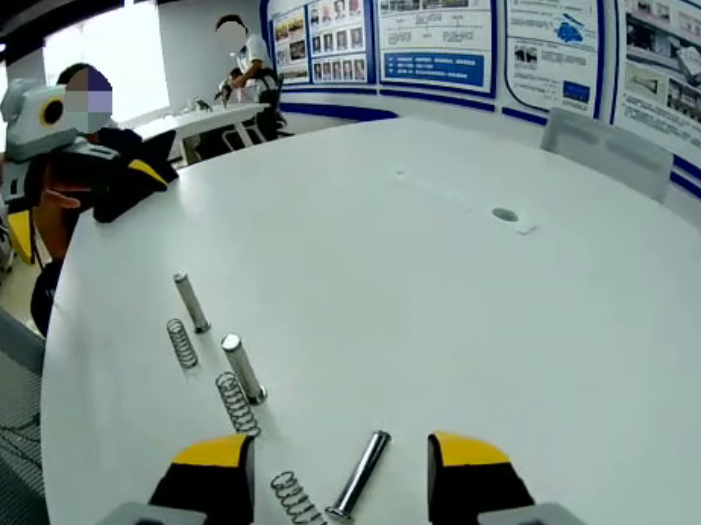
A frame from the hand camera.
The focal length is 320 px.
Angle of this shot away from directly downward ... 56°
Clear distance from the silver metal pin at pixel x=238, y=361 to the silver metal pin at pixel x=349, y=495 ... 7.6 cm
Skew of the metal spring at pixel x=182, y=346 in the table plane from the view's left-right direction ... 50°
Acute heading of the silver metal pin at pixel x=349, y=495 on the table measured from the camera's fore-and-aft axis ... 24°
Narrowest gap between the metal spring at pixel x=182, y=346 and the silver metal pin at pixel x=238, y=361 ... 5.8 cm
